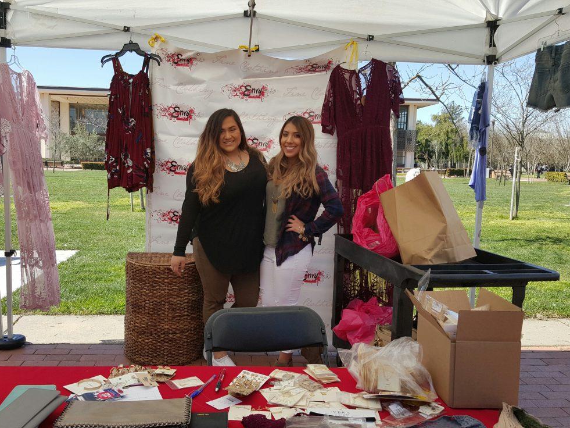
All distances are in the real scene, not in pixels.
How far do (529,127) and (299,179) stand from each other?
8621 mm

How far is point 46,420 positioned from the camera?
4.00 ft

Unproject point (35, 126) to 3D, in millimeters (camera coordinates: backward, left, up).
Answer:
(-3803, 1959, 688)

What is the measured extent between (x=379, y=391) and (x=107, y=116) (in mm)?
3260

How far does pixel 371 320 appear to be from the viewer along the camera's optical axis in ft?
10.2

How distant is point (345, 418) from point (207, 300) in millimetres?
2142

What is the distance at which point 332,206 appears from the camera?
10.2 feet

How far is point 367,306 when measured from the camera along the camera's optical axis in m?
3.33

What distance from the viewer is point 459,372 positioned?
4.50 feet

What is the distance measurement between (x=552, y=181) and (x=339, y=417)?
99.3 feet

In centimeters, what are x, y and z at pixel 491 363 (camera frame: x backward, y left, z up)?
(-139, -60, -43)

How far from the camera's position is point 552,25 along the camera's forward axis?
3441 millimetres

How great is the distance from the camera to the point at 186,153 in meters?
3.92

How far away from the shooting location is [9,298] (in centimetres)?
386

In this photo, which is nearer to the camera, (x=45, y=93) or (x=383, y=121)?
(x=383, y=121)

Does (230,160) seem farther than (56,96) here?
No

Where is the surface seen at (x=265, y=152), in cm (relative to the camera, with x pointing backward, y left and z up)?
(-400, 16, 51)

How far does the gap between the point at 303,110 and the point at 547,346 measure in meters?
3.05

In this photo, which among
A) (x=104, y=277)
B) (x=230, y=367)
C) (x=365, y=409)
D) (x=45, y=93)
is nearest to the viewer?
(x=365, y=409)

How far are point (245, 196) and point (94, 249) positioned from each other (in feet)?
19.6

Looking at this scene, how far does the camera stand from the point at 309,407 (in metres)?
1.33

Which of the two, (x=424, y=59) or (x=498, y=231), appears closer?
(x=424, y=59)

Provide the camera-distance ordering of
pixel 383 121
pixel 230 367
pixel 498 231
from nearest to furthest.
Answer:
pixel 230 367
pixel 383 121
pixel 498 231
